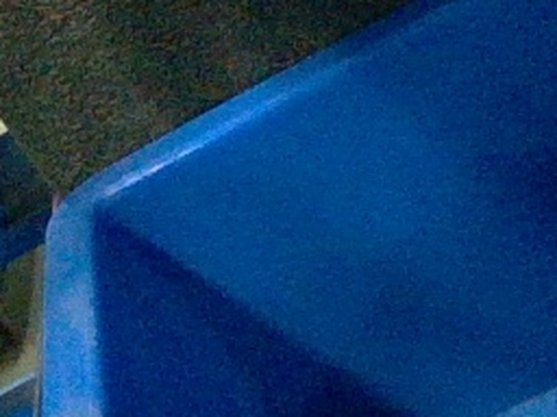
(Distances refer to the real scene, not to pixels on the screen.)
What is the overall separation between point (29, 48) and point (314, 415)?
167mm

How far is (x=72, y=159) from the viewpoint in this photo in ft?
0.922

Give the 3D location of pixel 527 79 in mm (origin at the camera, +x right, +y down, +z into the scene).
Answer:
(76, -39, 274)

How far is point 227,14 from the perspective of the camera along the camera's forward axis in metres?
0.267

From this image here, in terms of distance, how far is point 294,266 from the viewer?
0.963 feet

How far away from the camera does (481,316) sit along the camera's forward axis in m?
0.323

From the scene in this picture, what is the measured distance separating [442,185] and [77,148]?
0.117 metres

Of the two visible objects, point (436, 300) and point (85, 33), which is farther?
point (436, 300)

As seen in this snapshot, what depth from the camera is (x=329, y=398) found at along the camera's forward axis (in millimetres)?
328

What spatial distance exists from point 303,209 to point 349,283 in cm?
3.5

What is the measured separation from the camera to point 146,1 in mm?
261

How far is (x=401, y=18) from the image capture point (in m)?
0.268

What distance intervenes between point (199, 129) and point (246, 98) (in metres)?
0.017

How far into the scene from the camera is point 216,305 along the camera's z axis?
0.960 feet

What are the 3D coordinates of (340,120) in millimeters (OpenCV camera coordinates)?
(19, -26, 270)

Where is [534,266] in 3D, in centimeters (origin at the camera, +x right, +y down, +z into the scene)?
(9.1, 2.1, 31.5)

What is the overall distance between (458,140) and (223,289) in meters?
0.090

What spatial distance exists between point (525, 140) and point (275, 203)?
83 mm

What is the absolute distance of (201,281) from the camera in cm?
28.8

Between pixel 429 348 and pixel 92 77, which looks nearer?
pixel 92 77

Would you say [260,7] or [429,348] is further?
[429,348]
